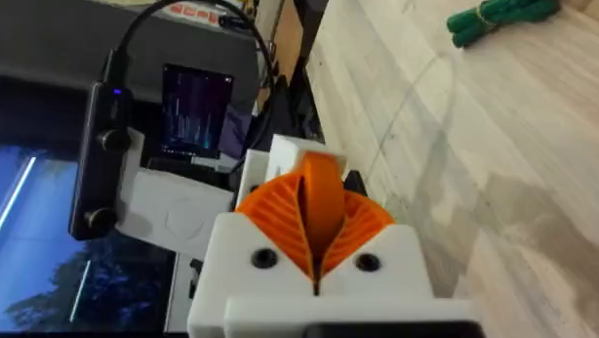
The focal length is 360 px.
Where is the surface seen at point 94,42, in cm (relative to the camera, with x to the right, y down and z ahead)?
(-181.3, -111.9, 316.5)

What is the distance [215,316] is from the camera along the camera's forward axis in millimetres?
118

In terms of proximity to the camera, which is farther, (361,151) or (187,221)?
(361,151)

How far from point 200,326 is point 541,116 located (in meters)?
0.259

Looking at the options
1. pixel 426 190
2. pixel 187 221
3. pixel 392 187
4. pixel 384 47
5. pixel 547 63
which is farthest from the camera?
pixel 384 47

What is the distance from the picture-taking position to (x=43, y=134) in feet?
10.585

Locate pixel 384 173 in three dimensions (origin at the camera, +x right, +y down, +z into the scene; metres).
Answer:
(0.107, 0.005, 0.447)

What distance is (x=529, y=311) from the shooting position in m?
0.240

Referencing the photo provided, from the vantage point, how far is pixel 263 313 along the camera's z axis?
4.32 inches

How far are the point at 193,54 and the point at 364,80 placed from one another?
119.04 inches

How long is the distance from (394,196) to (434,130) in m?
0.094

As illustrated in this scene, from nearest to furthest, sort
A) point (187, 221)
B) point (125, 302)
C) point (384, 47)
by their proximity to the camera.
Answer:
point (187, 221) < point (384, 47) < point (125, 302)

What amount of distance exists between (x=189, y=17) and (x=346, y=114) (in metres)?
3.023

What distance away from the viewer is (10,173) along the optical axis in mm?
3041

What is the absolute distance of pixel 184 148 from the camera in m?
2.187

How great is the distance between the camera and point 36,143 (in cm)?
318.6

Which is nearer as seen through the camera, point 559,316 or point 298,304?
point 298,304

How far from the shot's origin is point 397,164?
0.420 meters

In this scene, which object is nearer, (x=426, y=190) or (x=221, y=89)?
(x=426, y=190)

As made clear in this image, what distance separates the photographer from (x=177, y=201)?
299 mm

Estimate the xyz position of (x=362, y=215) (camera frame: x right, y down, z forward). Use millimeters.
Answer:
(30, 22, 168)

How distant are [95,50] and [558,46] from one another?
3.720m

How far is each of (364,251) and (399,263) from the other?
14 millimetres
